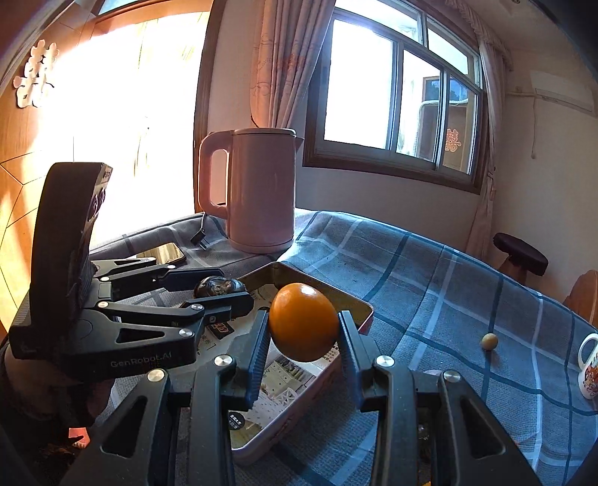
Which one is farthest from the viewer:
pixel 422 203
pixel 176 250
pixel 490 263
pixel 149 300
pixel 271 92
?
pixel 490 263

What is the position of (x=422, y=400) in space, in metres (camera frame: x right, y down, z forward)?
(0.042, 0.050, 0.060)

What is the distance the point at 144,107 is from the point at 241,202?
151.8 cm

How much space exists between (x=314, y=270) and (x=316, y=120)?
979 mm

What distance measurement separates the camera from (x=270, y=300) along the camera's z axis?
0.302m

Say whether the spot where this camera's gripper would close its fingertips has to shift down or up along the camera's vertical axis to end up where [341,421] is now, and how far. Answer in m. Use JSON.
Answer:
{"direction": "down", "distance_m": 0.106}

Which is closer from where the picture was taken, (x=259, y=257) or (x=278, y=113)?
(x=259, y=257)

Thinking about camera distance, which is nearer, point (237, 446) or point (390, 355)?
point (237, 446)

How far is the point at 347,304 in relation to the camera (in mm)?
258

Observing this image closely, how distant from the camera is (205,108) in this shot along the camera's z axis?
0.827 meters

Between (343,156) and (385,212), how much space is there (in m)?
0.482

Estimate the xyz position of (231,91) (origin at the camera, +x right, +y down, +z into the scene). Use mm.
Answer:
(-325, -774, 827)

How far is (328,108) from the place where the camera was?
1.086 metres

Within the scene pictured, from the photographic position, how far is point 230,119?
0.896 m

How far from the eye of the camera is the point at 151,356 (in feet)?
0.277

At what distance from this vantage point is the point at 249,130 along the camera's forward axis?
336mm

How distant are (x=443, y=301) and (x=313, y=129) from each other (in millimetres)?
1050

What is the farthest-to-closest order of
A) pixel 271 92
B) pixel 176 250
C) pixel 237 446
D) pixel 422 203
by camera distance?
pixel 422 203 > pixel 271 92 > pixel 176 250 > pixel 237 446

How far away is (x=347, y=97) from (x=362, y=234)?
111.4 cm

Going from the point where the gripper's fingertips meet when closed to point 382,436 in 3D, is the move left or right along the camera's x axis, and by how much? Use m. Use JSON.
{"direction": "right", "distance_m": 0.022}

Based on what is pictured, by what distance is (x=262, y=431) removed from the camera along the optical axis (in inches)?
4.40

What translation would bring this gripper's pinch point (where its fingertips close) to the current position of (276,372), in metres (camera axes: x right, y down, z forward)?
(-0.026, 0.076, 0.075)

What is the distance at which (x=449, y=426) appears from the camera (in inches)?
1.67

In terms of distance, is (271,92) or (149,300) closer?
(149,300)

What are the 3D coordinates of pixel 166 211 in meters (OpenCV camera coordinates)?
(-0.765, -0.261, 1.120)

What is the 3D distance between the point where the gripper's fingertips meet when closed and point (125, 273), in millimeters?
141
